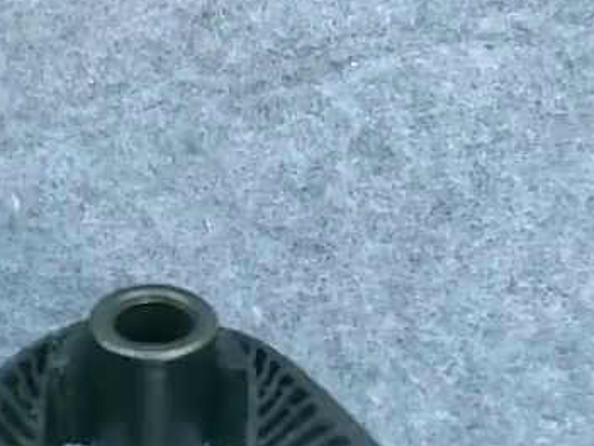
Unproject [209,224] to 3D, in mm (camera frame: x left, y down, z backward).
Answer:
(21, 0, -180)

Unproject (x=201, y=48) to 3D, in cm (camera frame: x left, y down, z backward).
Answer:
(2.4, -4.4, -19.0)

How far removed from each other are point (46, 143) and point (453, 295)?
0.341 feet

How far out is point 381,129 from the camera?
186 mm

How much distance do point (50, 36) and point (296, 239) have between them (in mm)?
82

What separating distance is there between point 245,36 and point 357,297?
71 mm

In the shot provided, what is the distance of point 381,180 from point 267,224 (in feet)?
0.095

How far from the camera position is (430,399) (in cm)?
17.2

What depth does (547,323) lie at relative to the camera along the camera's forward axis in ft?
0.577

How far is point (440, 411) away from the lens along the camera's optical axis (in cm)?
17.1

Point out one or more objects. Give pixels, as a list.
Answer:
- dark sleeve (148, 392)

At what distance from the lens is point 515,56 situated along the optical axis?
19.1 centimetres

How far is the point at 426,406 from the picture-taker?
171mm

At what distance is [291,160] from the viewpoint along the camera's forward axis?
0.604ft

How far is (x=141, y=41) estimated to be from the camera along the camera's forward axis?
19.0 centimetres
